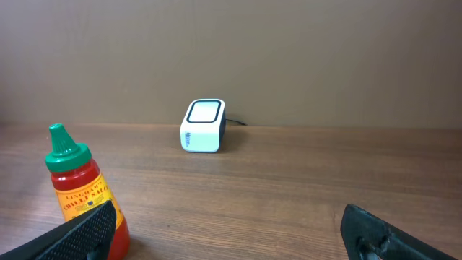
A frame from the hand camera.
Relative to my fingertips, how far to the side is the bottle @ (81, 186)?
Probably 6.0 inches left.
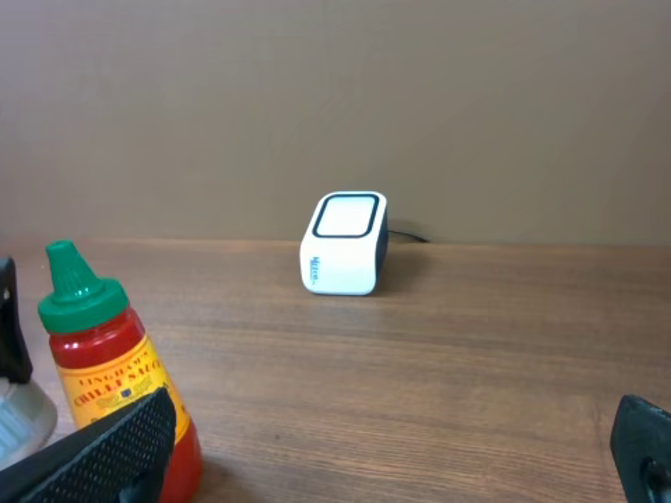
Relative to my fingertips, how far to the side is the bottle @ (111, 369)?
Probably 6.0 inches left.
